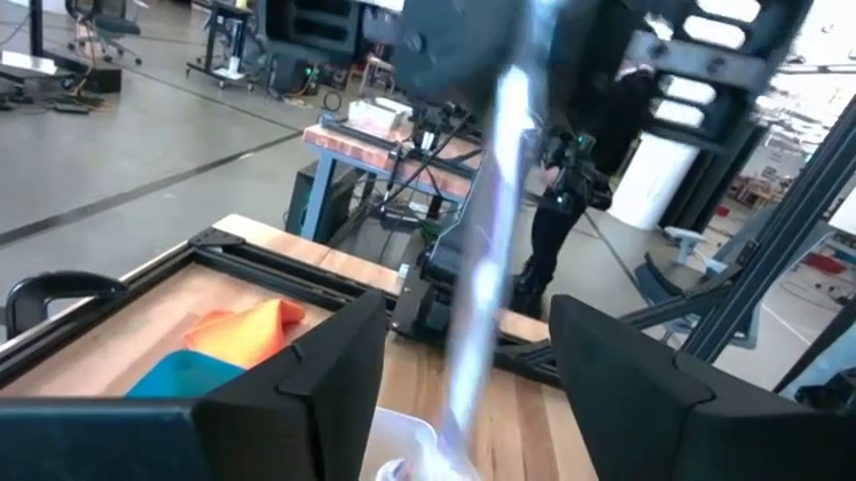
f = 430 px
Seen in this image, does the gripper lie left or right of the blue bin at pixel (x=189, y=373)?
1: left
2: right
2: right
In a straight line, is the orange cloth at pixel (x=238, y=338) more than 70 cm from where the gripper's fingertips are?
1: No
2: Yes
1: No
